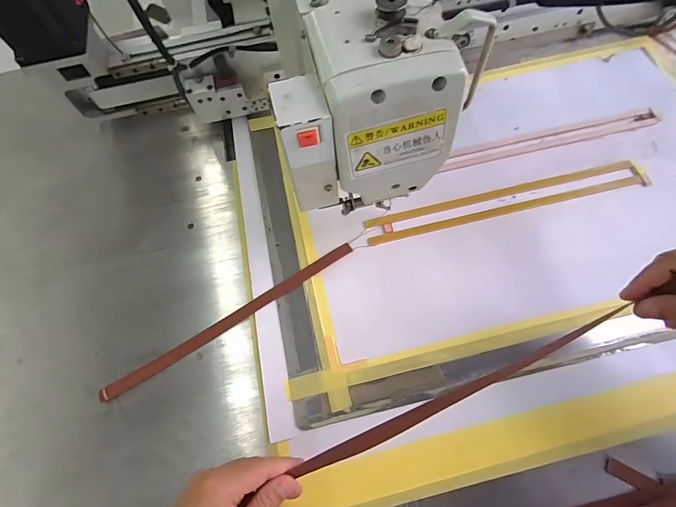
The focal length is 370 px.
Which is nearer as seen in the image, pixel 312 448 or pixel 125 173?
pixel 312 448

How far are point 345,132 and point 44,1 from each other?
41.0 centimetres

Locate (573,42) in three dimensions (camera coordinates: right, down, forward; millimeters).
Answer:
(410, -367, 639)

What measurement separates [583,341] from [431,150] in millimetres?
307

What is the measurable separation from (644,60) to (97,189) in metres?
0.906

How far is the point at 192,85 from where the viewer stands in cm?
53.5

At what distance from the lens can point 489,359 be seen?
1.411 feet

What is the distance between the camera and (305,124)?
0.286 m

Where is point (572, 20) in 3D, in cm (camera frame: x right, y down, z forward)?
(38.1, -37.8, 59.7)

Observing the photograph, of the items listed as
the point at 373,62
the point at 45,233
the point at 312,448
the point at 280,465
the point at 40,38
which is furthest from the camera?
the point at 45,233

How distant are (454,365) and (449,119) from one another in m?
0.283

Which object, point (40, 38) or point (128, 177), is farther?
point (128, 177)

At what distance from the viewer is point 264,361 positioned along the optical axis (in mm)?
446

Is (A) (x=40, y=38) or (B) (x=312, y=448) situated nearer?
(B) (x=312, y=448)

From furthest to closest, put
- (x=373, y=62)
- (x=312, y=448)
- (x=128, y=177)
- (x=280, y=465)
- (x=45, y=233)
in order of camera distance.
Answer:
(x=128, y=177) → (x=45, y=233) → (x=312, y=448) → (x=280, y=465) → (x=373, y=62)

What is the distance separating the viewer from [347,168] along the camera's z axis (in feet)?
1.098

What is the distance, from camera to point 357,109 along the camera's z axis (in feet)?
0.941

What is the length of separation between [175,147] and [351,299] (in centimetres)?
43.5

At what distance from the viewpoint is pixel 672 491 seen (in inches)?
14.21

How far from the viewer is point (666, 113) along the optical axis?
56.8cm

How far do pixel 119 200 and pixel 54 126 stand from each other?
17.4 cm

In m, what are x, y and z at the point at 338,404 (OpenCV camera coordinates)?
(0.001, 0.174, 0.423)

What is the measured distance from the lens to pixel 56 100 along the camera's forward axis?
626 millimetres
